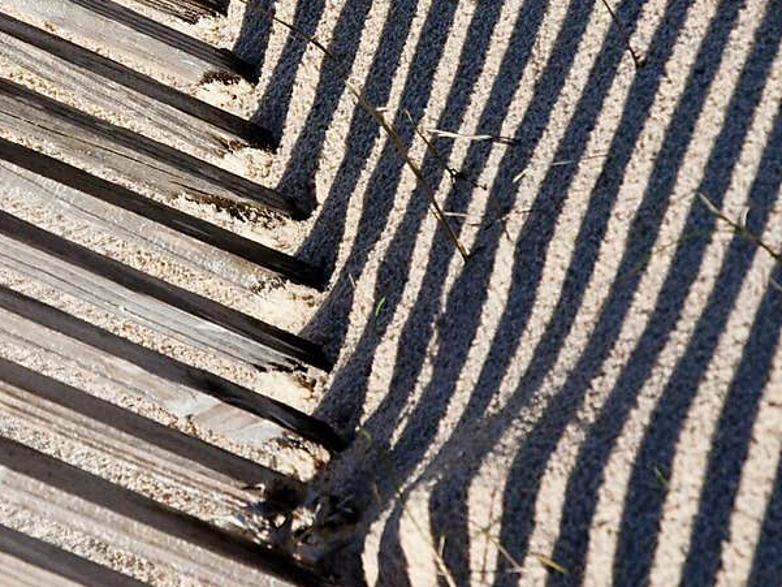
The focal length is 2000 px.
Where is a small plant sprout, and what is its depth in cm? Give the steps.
Location: (384, 129)
Edge pixels: (272, 12), (467, 258)
Size in pixels = sqrt((467 - 272)^2 + (258 - 12)^2) = 314 px
True size: about 32.0 cm
Depth = focal length * true size / size in pixels = 2000 * 32.0 / 314 = 203.8 cm
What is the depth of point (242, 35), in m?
2.177
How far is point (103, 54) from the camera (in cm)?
208.9
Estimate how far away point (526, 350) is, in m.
1.857
